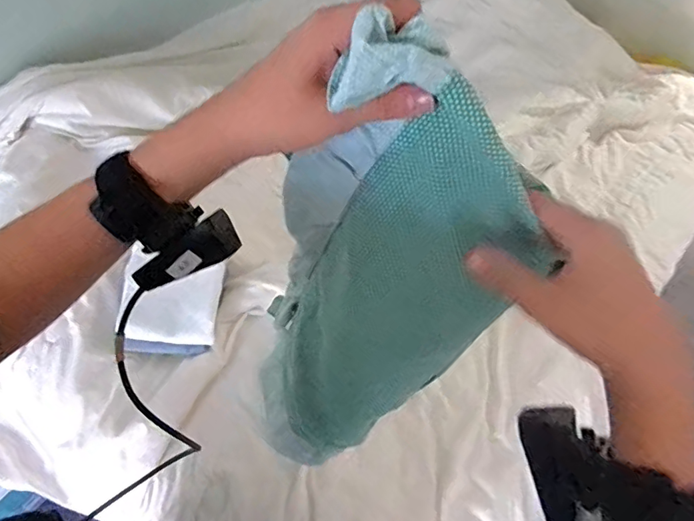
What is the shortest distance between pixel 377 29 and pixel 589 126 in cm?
122.8

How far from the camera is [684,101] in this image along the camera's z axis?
54.66 inches

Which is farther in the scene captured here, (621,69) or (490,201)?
(621,69)

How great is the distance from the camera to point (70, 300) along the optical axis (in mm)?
299

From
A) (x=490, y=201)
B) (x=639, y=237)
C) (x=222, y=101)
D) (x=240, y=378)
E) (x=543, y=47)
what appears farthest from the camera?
(x=543, y=47)

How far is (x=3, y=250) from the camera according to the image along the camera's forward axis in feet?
0.865

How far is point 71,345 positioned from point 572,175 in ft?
3.650

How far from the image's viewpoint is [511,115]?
1361mm

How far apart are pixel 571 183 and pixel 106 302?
1.033m

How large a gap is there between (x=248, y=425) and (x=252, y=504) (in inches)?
4.62

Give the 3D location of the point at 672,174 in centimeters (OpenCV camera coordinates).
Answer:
(70.2, -18.8, 122.9)

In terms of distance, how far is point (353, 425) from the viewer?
469mm

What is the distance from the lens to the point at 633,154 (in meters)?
1.305

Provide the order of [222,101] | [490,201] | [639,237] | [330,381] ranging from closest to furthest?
[222,101]
[490,201]
[330,381]
[639,237]

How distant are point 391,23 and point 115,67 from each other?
838mm

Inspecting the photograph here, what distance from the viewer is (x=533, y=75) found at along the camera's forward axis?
1.359m

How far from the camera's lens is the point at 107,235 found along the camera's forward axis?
28.9cm

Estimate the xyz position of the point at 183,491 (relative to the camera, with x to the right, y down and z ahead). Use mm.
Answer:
(-262, 366, 750)

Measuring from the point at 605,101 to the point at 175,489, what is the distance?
4.303 feet

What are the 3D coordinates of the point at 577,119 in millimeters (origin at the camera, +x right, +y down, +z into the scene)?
(526, -330, 1275)

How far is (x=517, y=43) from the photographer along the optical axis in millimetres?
1372

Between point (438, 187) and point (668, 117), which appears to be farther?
point (668, 117)

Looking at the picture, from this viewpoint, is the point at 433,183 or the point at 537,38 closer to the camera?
the point at 433,183
